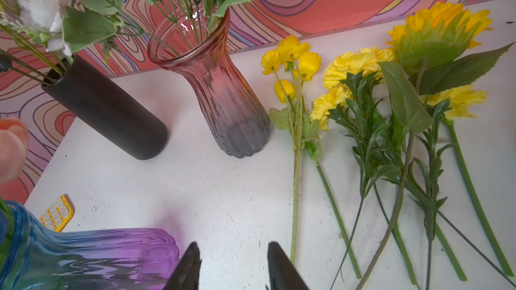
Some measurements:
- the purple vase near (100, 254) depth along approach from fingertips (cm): 7.9
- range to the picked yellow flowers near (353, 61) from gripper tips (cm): 27.9
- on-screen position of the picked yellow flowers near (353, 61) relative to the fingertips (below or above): above
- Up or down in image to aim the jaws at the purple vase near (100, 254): down
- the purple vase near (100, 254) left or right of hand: left
